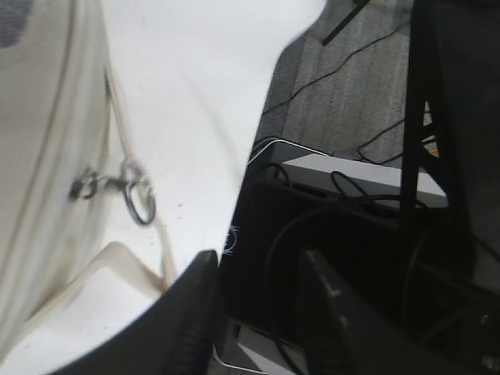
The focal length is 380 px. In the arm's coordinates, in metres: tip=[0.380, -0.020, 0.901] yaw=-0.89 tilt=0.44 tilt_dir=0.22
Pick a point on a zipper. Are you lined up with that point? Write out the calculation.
Zipper: pixel (137, 196)
Going straight down, the gripper lands at: (213, 231)
Error right in the image ≈ -0.049 m
Error up in the image ≈ 0.024 m
Image right, in the arm's axes = (cos(yaw), sin(yaw)) = (cos(-0.89), sin(-0.89)) = (0.629, -0.777)
Image up, in the arm's axes = (-sin(yaw), cos(yaw)) = (0.777, 0.629)
Move = error right × image right + error up × image up = -0.049 × (0.629, -0.777) + 0.024 × (0.777, 0.629) = (-0.012, 0.053) m
Target = tip + move = (0.380, -0.020) + (-0.012, 0.053) = (0.368, 0.033) m
Length of the move = √((-0.012)² + 0.053²) = 0.054 m
Lined up (within 0.02 m)? 0.054 ≥ 0.02, so no
